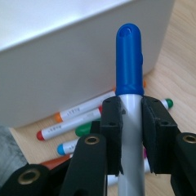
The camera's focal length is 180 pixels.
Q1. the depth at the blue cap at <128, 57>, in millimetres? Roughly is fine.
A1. I'd estimate 97 mm.

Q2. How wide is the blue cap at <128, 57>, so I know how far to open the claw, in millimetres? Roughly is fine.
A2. Maybe 15 mm.

